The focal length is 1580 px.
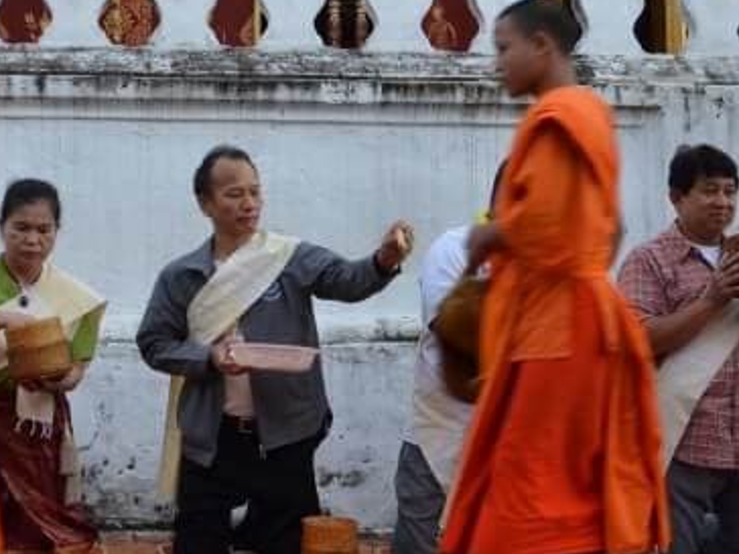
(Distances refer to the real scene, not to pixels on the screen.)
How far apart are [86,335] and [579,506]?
5.61 ft

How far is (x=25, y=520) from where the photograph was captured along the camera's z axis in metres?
4.64

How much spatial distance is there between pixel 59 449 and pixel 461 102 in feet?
6.44

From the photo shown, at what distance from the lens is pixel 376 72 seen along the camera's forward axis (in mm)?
5681

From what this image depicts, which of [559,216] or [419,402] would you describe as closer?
[559,216]

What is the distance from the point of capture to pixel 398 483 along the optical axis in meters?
5.02

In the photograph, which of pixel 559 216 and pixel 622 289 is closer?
pixel 559 216

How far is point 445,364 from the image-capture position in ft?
14.3

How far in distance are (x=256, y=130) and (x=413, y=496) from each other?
1486mm

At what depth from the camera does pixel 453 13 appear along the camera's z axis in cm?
1052

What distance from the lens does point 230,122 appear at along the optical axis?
5.63 metres

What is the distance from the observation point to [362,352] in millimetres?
5631

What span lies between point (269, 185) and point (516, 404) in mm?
2106

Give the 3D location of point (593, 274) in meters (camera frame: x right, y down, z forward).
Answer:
(0.51, -0.01, 3.80)

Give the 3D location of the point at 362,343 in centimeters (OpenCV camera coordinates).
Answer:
(-3, 23, 564)

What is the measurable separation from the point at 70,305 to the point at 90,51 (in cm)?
117

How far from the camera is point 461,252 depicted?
194 inches

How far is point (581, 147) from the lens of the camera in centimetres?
373

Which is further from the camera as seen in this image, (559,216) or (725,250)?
(725,250)

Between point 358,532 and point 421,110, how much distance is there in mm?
1517

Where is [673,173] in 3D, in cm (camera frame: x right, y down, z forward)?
(90, -31, 491)
